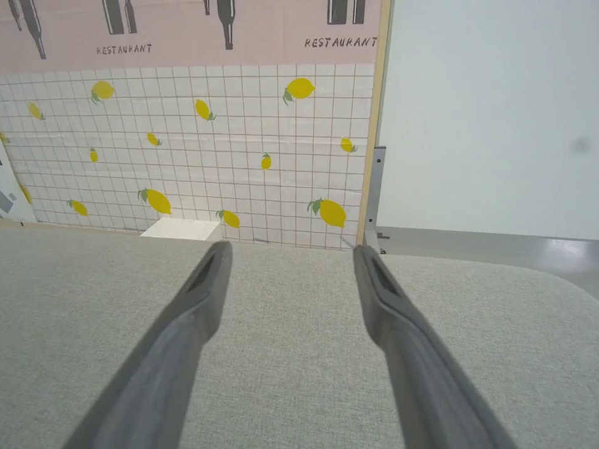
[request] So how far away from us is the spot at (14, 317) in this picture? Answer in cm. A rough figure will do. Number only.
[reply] 32
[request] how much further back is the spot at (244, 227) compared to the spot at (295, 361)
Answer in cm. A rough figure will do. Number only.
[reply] 76
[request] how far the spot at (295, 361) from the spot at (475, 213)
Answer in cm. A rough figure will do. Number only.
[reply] 105
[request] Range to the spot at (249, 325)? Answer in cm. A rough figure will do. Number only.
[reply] 32
